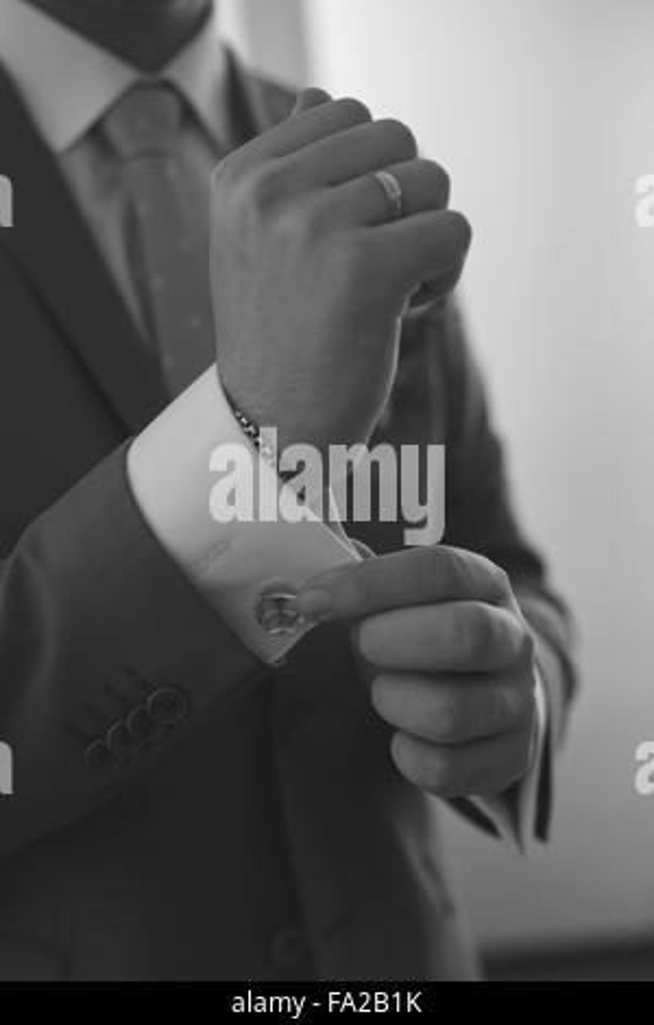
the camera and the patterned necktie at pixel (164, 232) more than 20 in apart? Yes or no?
yes
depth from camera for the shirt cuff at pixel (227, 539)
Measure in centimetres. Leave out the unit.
69.7
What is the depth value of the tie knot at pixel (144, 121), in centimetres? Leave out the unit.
86.6
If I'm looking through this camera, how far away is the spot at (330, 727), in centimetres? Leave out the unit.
84.0
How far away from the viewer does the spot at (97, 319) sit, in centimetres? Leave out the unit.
78.7
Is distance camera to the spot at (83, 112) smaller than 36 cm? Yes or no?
no
